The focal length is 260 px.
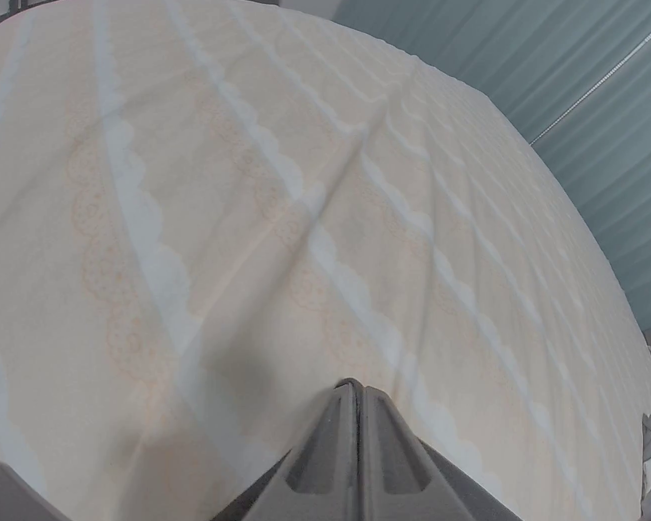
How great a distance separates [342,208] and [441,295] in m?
0.080

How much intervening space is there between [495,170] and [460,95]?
0.367m

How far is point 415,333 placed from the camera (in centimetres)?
12.6

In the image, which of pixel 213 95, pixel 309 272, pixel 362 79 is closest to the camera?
pixel 309 272

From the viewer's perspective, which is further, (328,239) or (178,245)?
(328,239)

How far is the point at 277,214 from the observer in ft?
0.411

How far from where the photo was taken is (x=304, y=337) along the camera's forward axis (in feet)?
0.335

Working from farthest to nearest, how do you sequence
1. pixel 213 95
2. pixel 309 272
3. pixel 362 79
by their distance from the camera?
pixel 362 79
pixel 213 95
pixel 309 272

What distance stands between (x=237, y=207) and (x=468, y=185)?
0.237 m

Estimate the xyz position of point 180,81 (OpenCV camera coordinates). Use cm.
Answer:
(-10.1, -12.0, 14.2)

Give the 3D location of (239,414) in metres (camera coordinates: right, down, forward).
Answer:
(-0.030, 0.052, 0.079)

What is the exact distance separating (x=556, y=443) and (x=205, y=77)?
385 millimetres

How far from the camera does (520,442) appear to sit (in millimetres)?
117

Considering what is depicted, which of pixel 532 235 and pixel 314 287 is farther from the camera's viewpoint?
pixel 532 235

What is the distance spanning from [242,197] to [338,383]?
9.4 cm

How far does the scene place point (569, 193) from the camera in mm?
939

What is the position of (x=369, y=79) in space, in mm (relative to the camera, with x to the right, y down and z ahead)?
(51, -228, 281)

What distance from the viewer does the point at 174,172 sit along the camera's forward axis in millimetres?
112

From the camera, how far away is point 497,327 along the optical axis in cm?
15.7

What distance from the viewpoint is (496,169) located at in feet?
1.095

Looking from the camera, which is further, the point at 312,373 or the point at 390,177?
the point at 390,177

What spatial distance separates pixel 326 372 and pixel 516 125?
1.522 metres

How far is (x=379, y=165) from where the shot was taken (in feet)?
0.603
